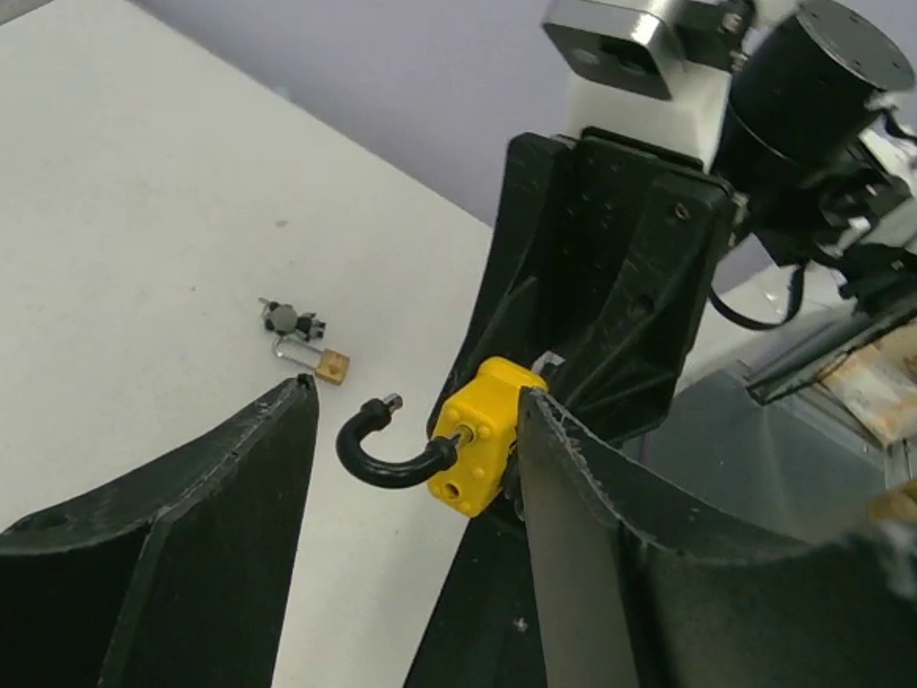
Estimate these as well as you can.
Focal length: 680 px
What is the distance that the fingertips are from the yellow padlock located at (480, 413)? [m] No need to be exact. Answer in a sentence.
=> The distance separating the yellow padlock located at (480, 413) from the fingertips is 0.08 meters.
